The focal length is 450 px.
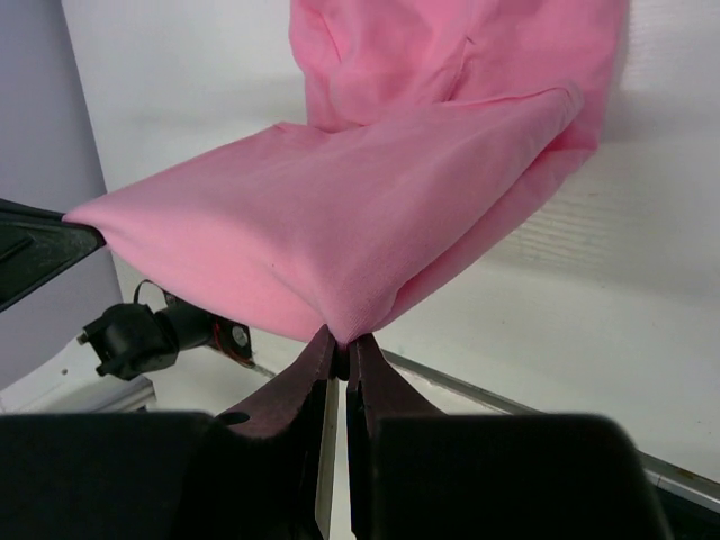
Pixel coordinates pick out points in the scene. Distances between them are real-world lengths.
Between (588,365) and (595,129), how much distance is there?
16.0 centimetres

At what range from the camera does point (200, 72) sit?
0.461 meters

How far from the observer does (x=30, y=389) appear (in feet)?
1.596

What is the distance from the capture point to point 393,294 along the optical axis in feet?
0.487

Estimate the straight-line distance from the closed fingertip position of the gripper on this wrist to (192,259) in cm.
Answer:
9.6

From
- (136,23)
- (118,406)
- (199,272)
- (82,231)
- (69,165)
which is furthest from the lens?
(118,406)

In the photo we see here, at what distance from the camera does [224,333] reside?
596 millimetres

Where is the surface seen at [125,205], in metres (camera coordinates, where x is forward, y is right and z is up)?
(0.234, -0.126, 0.036)

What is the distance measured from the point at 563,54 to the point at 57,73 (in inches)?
29.21

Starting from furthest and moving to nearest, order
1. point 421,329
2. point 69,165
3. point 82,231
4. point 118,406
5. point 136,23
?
point 118,406 → point 69,165 → point 136,23 → point 421,329 → point 82,231

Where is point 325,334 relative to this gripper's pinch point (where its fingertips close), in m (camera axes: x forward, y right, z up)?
(-0.019, -0.005, 0.001)

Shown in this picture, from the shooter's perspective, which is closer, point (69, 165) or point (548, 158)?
point (548, 158)

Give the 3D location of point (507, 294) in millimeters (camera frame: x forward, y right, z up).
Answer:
(328, 107, -15)

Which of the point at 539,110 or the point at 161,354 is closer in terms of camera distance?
the point at 539,110

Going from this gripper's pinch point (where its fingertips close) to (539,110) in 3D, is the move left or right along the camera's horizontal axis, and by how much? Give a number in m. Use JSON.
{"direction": "right", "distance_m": 0.097}

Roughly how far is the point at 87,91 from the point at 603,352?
2.427ft

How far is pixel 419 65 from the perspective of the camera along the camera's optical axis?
287mm

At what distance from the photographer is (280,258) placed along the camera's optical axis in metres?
0.168

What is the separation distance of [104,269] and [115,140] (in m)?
0.262

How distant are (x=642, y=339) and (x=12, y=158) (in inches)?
32.23

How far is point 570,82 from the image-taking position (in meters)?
0.233

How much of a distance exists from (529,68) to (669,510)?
308mm

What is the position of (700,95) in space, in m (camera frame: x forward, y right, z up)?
(0.221, 0.170, 0.090)

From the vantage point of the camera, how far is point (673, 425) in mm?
286

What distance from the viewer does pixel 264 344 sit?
1.848ft

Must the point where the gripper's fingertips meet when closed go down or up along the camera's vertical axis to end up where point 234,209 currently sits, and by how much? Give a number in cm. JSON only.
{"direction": "up", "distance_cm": 4.8}

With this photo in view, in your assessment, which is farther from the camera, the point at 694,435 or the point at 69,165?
the point at 69,165
